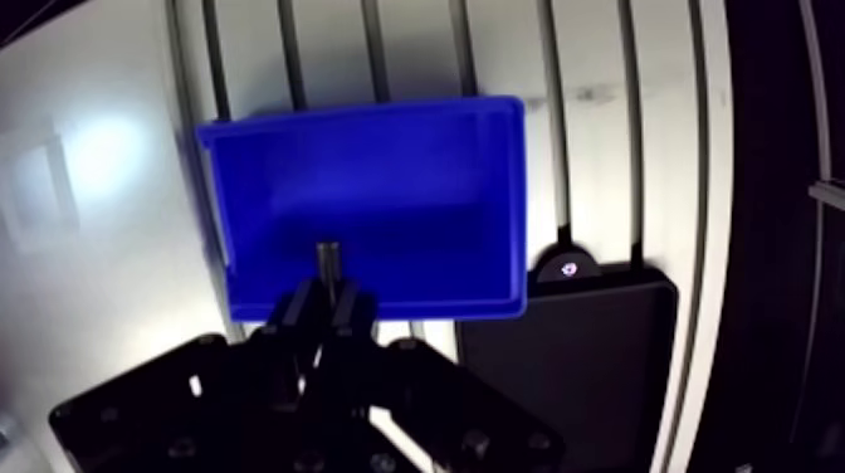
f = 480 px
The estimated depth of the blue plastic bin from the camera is 28.2 cm.
